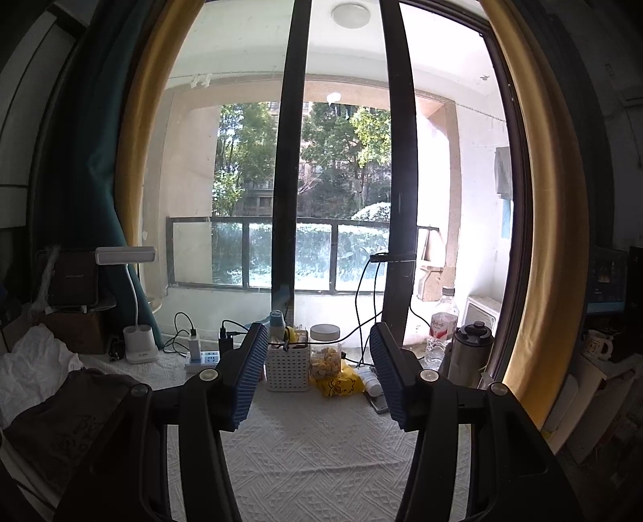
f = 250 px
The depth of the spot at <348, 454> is 0.318 m.
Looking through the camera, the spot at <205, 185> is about 0.645 m away.
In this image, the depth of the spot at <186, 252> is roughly 0.673 m.
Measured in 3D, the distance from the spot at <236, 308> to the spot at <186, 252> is 0.230 m.
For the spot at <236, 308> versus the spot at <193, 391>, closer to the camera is the spot at <193, 391>.
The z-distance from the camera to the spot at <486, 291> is 1.826 m.
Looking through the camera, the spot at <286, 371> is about 0.492 m away.
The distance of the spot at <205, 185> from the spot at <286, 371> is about 0.549 m.
